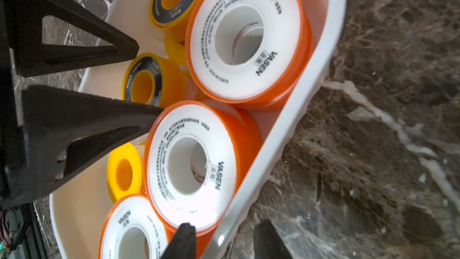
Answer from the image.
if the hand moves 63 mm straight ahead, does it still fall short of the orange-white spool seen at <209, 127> Nope.
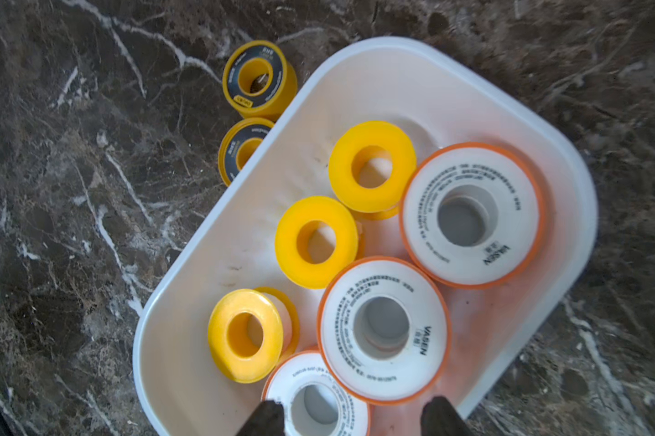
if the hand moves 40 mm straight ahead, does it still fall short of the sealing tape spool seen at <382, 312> Yep.
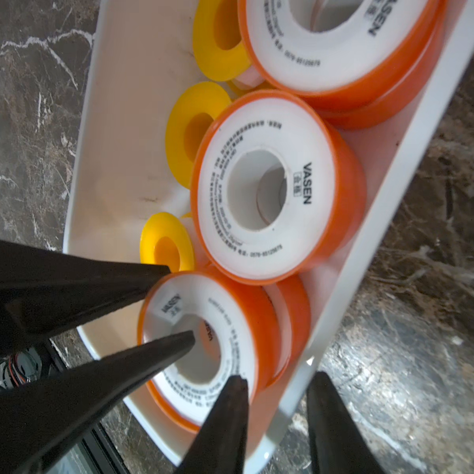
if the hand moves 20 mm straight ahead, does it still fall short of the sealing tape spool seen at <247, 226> Yep.
